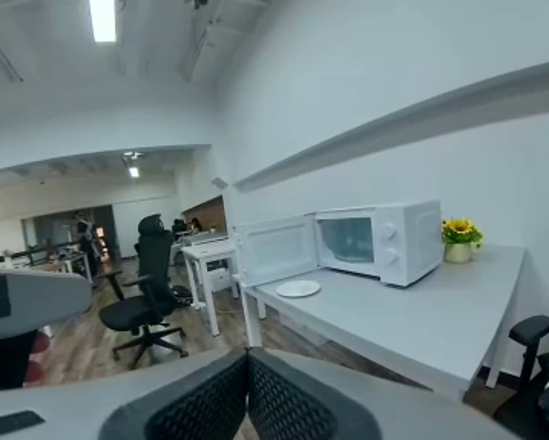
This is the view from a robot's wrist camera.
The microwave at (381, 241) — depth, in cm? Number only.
71.1
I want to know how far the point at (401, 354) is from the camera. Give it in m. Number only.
0.380
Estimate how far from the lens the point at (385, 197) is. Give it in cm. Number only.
147.2
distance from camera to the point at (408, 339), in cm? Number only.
42.0
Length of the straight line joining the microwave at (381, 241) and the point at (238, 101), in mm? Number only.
2617
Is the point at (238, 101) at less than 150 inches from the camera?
yes
